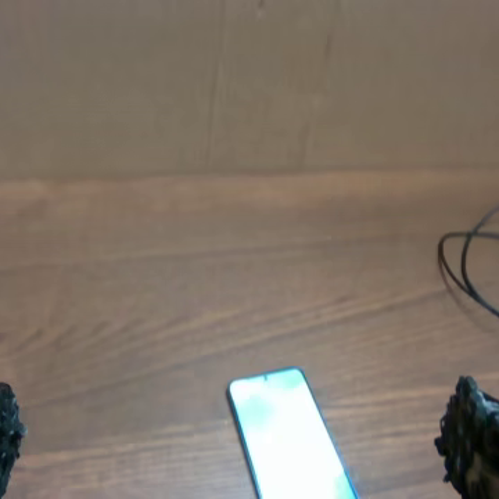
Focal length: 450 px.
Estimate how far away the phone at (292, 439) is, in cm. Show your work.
Actual size ~ 7.4 cm
Endpoints: (245, 454), (326, 429)
Size in pixels = sqrt((326 - 245)**2 + (454 - 429)**2) = 85 px
Depth = focal length * actual size / size in pixels = 450 * 7.4 / 85 = 39.2 cm
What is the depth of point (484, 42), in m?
0.628
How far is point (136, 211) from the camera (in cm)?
58.7
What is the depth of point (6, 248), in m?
0.511
